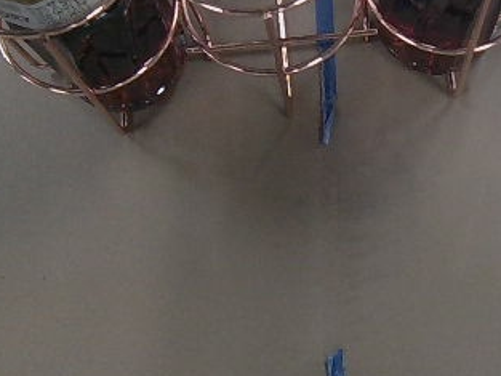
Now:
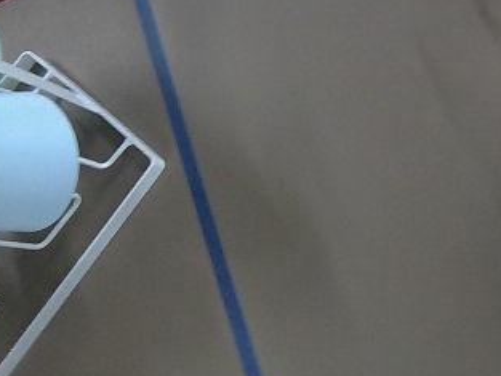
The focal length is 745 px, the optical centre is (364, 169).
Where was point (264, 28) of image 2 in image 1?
out of view
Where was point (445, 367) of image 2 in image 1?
out of view
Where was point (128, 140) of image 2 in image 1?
out of view
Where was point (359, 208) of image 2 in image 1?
out of view
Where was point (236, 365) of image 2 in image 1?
out of view
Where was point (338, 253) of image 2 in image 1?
out of view
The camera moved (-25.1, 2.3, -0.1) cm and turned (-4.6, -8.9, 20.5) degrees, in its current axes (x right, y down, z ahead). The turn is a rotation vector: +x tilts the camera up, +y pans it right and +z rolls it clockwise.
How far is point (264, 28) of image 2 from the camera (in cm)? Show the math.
Match in image 1: out of view, so can't triangulate
Depth by eye ≈ 47.4 cm
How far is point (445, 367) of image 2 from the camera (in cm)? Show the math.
Match in image 1: out of view, so can't triangulate
Depth by eye ≈ 41.0 cm
